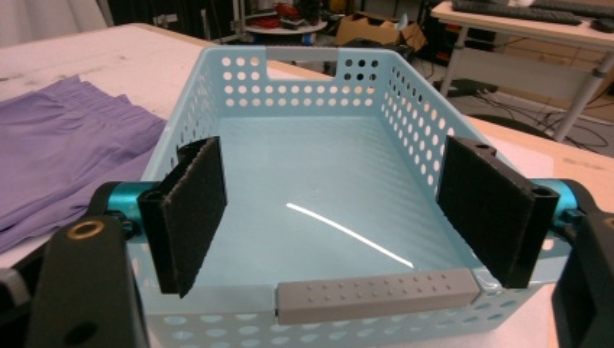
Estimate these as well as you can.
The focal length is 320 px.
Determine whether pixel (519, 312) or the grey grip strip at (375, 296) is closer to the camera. The grey grip strip at (375, 296).
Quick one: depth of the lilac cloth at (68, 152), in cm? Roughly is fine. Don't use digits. Twenty-eight centimetres.
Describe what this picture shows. Two black gripper fingers are held over a light blue plastic basket with a thin white strip inside, next to a folded purple cloth on a table.
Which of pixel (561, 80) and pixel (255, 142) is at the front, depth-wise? Pixel (255, 142).
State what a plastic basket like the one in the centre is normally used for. It is normally used for storing or carrying things.
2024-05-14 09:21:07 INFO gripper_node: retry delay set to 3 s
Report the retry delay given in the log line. The retry delay is 3 s.
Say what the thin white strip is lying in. The light blue basket.
